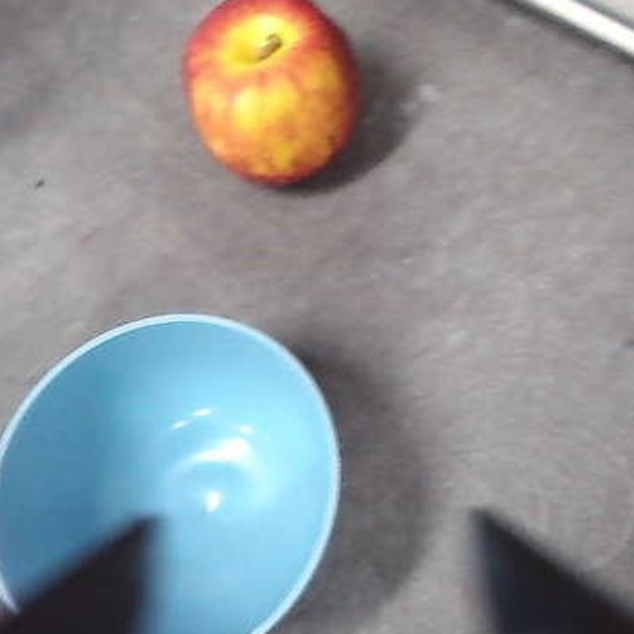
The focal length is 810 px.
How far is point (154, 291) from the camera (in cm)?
35.9
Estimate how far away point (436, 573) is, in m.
0.290
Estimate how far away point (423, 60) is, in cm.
37.8
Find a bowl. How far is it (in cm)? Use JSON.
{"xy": [183, 423], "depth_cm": 32.1}
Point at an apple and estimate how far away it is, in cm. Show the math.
Position in the image: (271, 73)
Edges: (204, 19), (337, 152)
Apparent size = √((337 − 204)² + (152 − 19)²) = 188 px
Real size ≈ 7.5 cm
Distance from the camera = focal length × real size ÷ apparent size = 810 × 7.5 ÷ 188 = 32.3 cm
